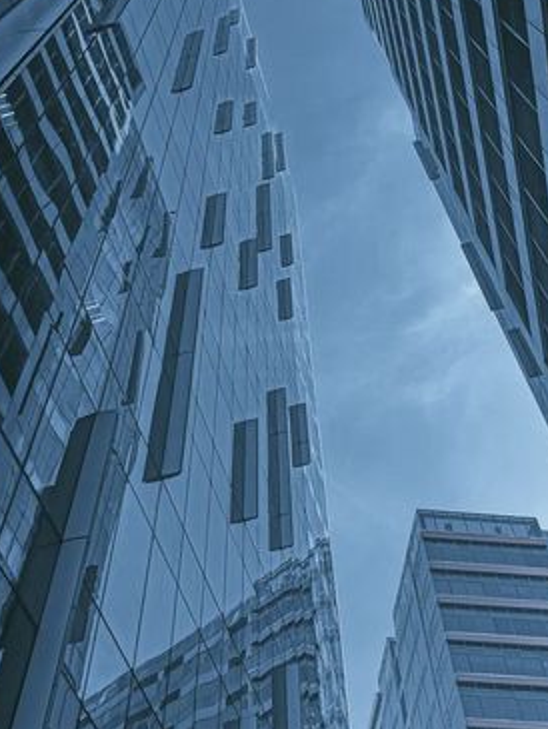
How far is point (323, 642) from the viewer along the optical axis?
133 ft

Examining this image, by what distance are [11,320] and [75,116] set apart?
847cm

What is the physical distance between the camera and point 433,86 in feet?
134

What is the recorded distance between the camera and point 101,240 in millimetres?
21402

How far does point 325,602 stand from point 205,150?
814 inches

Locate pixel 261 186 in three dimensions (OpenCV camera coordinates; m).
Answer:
(-0.63, -8.63, 47.45)

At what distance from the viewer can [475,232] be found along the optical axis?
4150 cm

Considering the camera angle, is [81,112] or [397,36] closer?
[81,112]

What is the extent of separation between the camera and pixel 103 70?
26673 millimetres

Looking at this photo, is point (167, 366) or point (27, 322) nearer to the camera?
point (27, 322)

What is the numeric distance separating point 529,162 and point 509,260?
8880 millimetres

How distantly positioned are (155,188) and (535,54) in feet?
35.5

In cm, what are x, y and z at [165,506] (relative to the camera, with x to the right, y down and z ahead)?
(-228, 298, 2016)

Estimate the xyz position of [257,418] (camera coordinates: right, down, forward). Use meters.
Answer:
(-0.58, 1.86, 32.93)

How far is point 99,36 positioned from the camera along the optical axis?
91.6ft

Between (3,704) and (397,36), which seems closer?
(3,704)

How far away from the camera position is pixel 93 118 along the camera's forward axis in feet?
79.6

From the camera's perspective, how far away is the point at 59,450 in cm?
1565

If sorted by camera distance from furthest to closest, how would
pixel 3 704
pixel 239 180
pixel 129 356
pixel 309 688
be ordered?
pixel 239 180 > pixel 309 688 > pixel 129 356 > pixel 3 704

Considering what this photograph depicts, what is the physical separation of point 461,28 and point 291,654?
20.5 meters

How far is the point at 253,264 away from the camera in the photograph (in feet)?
127

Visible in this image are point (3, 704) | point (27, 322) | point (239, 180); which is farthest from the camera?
point (239, 180)

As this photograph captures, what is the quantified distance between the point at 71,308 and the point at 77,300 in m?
0.44
